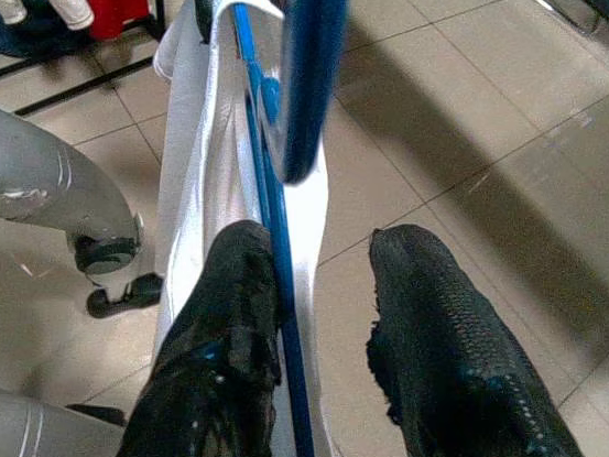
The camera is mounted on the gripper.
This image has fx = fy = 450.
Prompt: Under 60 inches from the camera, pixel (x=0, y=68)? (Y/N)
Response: Y

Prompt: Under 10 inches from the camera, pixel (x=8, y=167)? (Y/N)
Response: N

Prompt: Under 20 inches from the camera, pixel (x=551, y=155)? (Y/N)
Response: N

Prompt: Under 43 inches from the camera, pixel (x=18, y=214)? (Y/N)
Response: Y

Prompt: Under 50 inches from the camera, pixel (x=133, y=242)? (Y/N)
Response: Y

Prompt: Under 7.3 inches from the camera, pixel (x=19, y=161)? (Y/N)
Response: N

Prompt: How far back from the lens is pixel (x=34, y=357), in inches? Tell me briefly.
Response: In this image, the depth of pixel (x=34, y=357) is roughly 34.8 inches.

